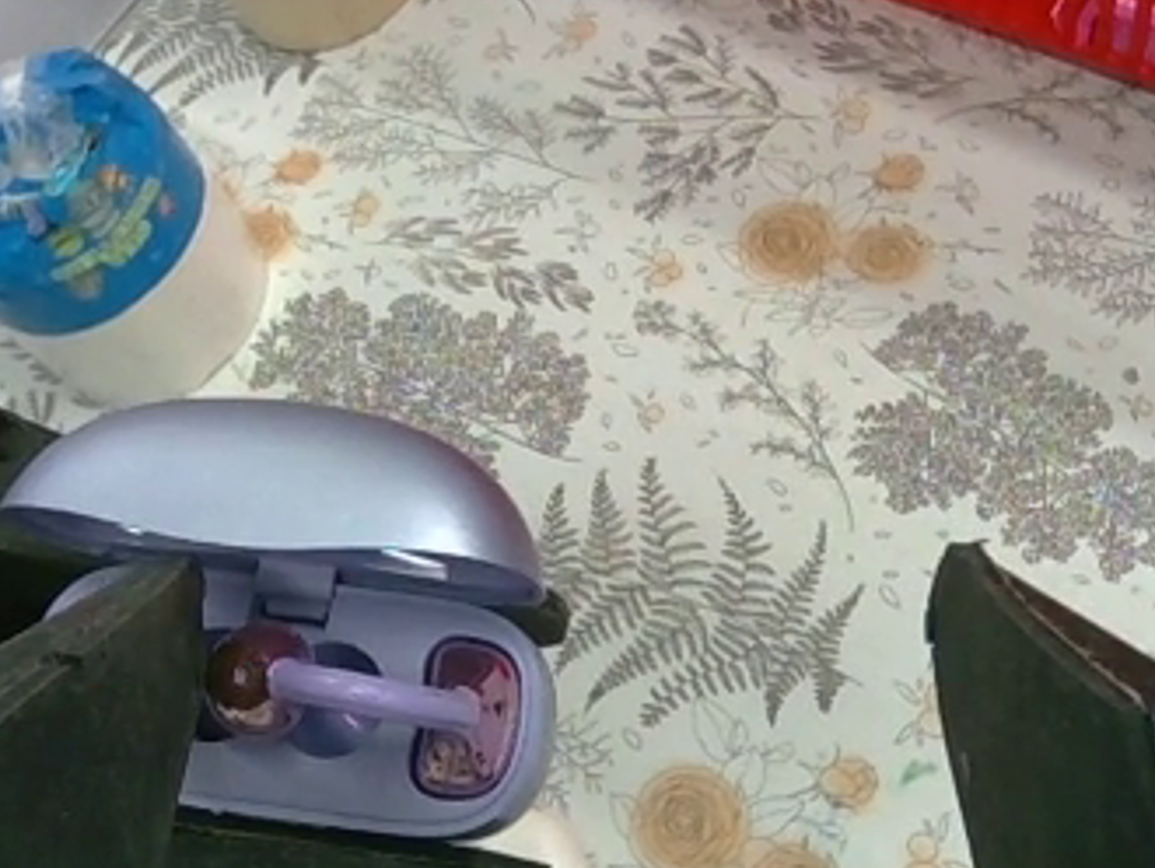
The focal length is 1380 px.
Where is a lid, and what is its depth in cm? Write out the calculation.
Position in the image: (236, 481)
Edges: (39, 457), (521, 520)
Size in the image = √((521 - 39)² + (520 - 457)²) = 486 px
Real size ≈ 5.4 cm
Distance = focal length × real size / size in the image = 1380 × 5.4 / 486 = 15.3 cm
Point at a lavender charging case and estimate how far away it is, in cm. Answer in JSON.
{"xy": [344, 526], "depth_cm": 14.4}
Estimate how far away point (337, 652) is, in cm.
15.9
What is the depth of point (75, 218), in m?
0.504
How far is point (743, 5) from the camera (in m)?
0.632
